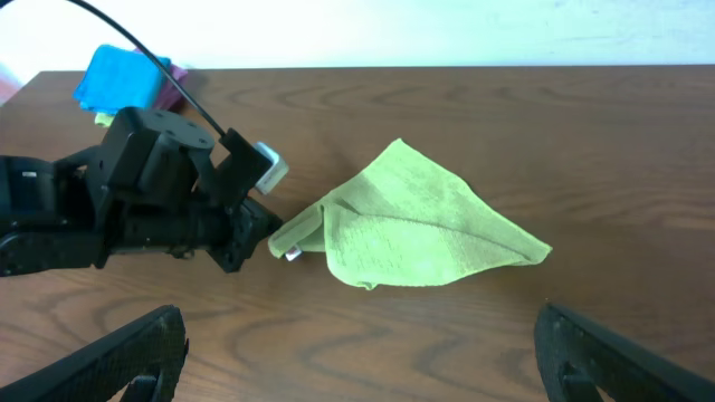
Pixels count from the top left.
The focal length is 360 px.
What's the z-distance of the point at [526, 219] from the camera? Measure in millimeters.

Approx. 498mm

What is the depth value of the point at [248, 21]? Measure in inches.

Approx. 29.1in

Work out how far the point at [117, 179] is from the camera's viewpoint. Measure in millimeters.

Approx. 270mm

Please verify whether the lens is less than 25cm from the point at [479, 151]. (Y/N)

N

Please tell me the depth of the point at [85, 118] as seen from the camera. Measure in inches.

Approx. 31.7in

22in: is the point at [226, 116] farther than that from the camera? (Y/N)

Y

